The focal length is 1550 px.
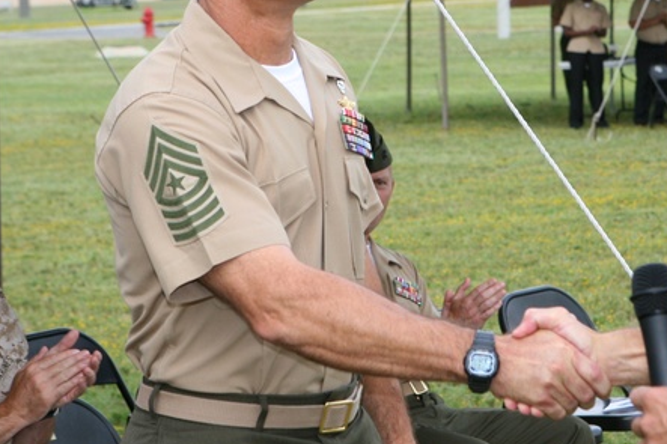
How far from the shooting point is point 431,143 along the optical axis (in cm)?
1910

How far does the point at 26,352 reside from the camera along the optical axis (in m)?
4.82

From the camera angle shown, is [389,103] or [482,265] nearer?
[482,265]

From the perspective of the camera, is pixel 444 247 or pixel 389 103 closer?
pixel 444 247

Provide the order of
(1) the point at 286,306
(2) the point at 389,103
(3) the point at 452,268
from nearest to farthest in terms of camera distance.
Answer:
(1) the point at 286,306, (3) the point at 452,268, (2) the point at 389,103

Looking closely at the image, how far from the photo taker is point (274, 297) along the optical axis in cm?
272

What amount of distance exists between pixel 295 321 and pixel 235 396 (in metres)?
0.25

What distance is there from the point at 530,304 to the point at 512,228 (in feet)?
22.4

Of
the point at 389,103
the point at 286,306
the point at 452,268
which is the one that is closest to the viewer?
the point at 286,306

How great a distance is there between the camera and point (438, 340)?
2.80 m

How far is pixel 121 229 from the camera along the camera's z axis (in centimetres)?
290

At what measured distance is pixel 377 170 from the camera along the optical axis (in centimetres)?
552

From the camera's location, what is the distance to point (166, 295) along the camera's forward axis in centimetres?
283

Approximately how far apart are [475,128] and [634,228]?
8190 millimetres

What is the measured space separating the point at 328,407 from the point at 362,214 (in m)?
0.45

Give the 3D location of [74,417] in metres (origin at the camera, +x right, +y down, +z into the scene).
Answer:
(-0.92, 0.70, 5.70)

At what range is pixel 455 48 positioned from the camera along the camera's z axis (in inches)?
1307

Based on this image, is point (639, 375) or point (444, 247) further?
point (444, 247)

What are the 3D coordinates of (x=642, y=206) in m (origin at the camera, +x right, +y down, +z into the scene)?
(2.75, -0.13, 13.65)

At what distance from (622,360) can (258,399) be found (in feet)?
2.34

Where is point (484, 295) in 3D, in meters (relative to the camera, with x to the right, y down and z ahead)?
(0.54, 0.27, 5.55)

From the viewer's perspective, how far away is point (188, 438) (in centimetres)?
290

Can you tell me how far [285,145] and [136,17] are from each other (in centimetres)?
5372
